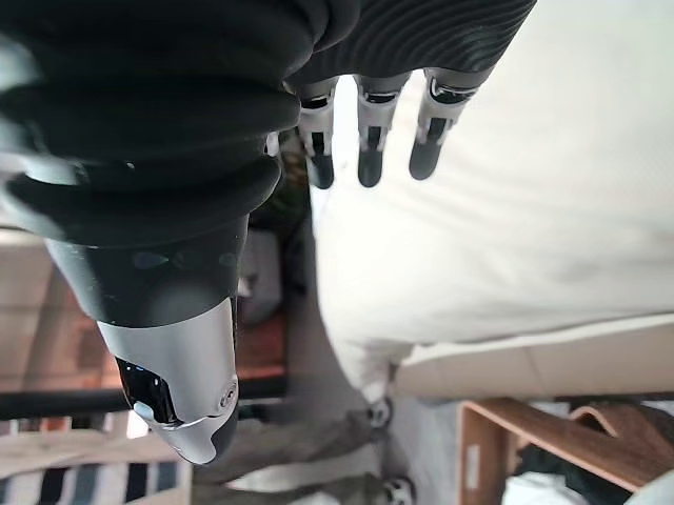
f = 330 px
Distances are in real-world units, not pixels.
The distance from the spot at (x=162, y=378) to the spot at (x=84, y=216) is 4 cm.
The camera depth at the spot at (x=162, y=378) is 7 cm.
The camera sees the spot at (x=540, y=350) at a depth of 53 cm.
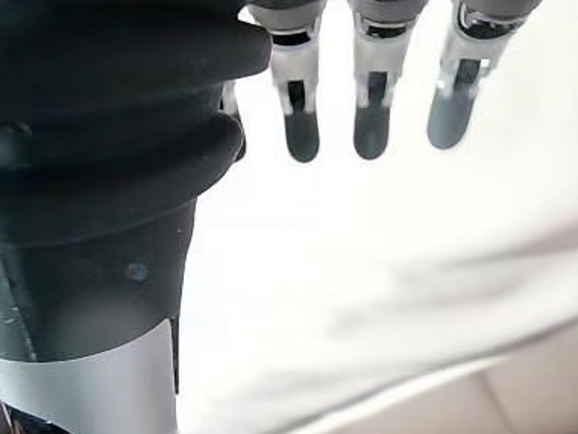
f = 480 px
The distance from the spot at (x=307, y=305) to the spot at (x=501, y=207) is 18 cm.
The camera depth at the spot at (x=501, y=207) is 31 cm.
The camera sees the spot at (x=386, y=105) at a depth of 16 cm.
